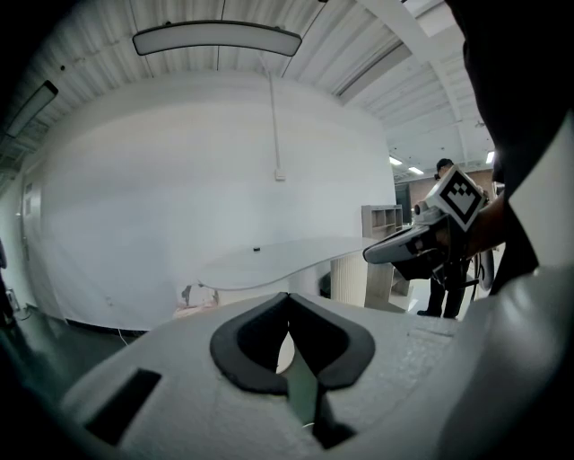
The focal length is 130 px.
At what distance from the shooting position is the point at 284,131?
1.12 meters

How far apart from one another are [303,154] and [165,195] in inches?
48.44

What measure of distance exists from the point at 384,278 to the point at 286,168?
1.55 m

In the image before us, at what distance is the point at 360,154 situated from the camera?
1.51 m

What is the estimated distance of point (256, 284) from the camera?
47.8 cm

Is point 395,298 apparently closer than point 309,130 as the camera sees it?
No

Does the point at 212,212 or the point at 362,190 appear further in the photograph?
the point at 362,190

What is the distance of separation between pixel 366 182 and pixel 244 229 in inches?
61.25

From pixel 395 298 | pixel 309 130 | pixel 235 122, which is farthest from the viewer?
pixel 395 298

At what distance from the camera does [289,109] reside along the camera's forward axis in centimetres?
113.0

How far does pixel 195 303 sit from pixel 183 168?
991 mm

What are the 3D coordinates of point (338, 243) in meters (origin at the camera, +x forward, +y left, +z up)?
(0.975, -0.387, -0.123)

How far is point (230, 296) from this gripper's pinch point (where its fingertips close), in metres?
0.60

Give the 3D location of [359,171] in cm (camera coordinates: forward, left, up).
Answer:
(149.0, -89.2, 69.8)

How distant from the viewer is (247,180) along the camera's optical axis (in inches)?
40.47

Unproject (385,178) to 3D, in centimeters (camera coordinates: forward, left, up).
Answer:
(172.4, -148.5, 74.6)

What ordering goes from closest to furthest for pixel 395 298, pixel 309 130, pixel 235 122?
pixel 235 122
pixel 309 130
pixel 395 298

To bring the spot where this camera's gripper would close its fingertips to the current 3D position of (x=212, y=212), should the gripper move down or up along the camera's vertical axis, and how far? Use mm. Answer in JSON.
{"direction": "up", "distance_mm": 167}

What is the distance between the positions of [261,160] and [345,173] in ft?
3.10

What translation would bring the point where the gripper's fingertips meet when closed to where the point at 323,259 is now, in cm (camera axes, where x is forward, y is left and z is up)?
(57.9, -18.3, -11.3)

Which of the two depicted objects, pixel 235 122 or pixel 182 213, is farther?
pixel 235 122

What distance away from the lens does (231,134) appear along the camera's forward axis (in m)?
0.96

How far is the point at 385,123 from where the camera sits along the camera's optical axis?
72.80 inches

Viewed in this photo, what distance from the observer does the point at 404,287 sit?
1.50 metres

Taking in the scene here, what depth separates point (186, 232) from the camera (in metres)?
0.88

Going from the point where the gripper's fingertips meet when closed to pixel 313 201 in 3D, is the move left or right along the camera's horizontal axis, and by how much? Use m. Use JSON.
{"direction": "right", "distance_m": 0.242}

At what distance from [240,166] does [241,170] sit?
0.03 m
